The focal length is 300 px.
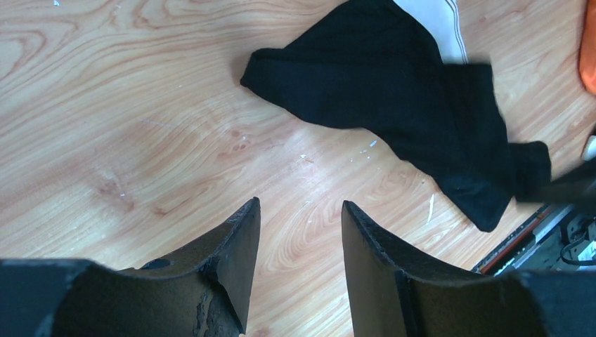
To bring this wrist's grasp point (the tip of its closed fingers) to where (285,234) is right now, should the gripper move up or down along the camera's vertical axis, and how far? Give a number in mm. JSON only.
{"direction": "down", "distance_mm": 37}

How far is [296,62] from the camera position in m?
0.230

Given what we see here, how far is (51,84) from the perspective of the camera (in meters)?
0.180

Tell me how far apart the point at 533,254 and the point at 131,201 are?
0.495 m

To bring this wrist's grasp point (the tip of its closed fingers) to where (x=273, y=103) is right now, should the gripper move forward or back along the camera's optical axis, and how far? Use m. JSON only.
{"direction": "forward", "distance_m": 0.084}

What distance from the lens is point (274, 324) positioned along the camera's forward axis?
0.890 feet

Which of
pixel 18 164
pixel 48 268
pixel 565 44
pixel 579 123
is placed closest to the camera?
pixel 48 268

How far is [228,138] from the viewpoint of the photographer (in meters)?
0.227

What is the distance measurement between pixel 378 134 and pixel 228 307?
0.741 ft

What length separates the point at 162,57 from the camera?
20.1 cm

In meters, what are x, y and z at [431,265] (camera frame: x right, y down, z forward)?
(0.032, 0.024, 0.076)

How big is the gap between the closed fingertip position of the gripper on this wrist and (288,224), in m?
0.114

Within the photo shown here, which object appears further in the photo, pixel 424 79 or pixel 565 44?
pixel 565 44

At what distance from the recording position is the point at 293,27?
23.2cm

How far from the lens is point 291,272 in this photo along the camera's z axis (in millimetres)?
269

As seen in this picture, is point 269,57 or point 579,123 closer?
point 269,57

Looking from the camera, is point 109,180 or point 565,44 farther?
point 565,44

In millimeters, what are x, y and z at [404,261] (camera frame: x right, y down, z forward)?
(26, 23, 79)

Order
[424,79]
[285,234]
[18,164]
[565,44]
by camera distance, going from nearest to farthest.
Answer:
[18,164]
[285,234]
[424,79]
[565,44]

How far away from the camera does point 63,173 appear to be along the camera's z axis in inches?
7.48

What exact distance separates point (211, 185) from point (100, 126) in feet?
0.267

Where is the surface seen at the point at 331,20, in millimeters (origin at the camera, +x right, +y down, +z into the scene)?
(22, -120, 240)

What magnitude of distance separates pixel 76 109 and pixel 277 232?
0.541ft

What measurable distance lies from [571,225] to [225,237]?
531 millimetres

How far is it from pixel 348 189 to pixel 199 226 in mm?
131

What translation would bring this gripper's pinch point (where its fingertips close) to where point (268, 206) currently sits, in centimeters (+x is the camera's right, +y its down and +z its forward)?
(-2.8, 1.1, 10.0)

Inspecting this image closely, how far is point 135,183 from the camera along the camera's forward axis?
0.207 m
